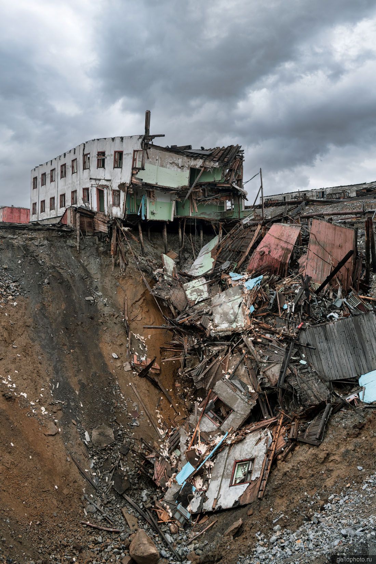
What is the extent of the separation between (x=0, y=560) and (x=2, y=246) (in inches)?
560

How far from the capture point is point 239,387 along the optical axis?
14078mm

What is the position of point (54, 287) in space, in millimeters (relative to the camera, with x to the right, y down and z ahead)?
(-7051, 297, 18406)

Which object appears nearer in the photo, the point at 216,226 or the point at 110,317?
the point at 110,317

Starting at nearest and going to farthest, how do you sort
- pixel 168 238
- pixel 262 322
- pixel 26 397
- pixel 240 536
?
pixel 240 536 < pixel 26 397 < pixel 262 322 < pixel 168 238

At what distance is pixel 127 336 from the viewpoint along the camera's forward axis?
18.2 meters

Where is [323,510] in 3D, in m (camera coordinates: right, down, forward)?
(3.64, 6.12, 9.35)

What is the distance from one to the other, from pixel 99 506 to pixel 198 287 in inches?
461

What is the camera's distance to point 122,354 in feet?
56.7

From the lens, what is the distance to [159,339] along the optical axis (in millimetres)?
18672

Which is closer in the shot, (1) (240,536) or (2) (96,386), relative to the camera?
(1) (240,536)

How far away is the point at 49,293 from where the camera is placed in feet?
58.9

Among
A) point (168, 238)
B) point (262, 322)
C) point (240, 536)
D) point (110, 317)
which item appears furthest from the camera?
point (168, 238)

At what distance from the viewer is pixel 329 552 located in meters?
7.73

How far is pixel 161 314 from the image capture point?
19938 millimetres

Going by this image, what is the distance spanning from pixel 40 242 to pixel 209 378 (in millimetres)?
12663

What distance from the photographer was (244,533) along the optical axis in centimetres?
1028

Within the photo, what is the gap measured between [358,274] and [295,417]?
8.17 meters

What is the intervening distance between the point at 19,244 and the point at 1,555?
47.5 feet

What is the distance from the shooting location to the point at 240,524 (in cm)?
1049

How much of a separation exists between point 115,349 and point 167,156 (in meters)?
14.4

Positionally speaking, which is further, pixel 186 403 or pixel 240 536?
pixel 186 403

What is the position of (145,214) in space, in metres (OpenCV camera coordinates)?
(-2.91, -4.67, 24.05)
